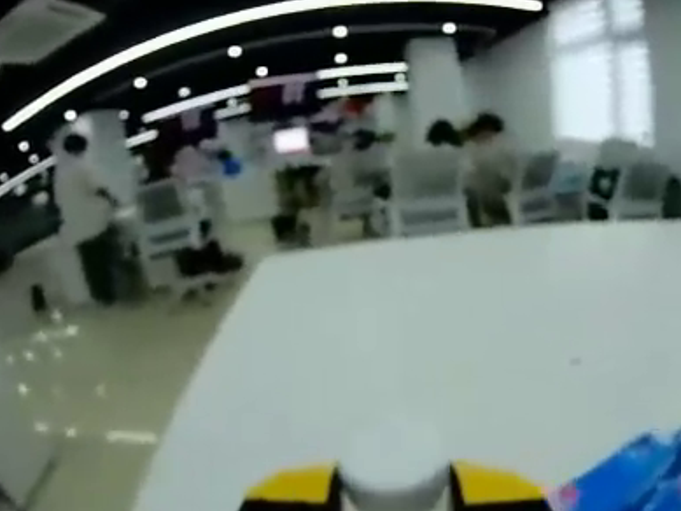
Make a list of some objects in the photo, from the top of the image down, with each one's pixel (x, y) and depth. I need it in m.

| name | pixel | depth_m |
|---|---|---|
| computer monitor | [289, 140] | 2.715 |
| office chair | [352, 186] | 2.736 |
| office chair | [428, 193] | 2.226 |
| office chair | [533, 198] | 2.394 |
| office chair | [170, 219] | 2.199 |

